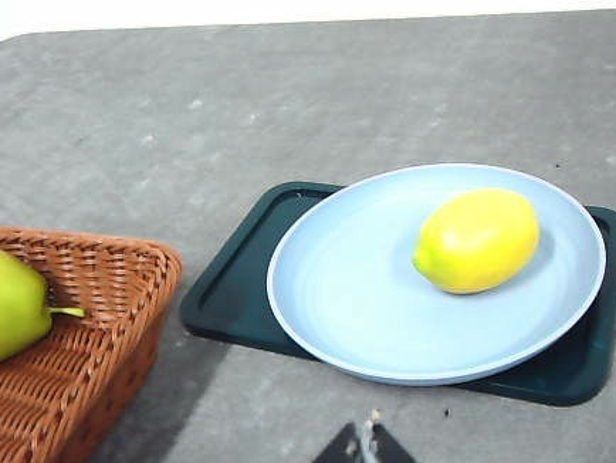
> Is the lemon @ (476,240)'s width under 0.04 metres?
no
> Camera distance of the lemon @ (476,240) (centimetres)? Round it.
35
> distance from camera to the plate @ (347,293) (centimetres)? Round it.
40
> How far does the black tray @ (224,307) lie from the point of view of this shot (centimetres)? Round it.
42
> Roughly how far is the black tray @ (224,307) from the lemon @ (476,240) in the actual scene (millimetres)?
172
